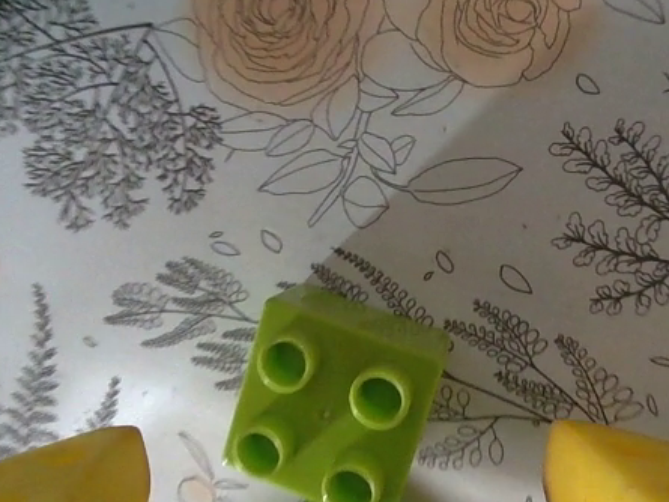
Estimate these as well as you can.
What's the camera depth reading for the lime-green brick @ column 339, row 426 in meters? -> 0.097
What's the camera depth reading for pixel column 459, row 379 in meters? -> 0.112
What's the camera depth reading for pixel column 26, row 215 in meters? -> 0.133
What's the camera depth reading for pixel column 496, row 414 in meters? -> 0.111
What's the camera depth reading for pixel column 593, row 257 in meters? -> 0.104
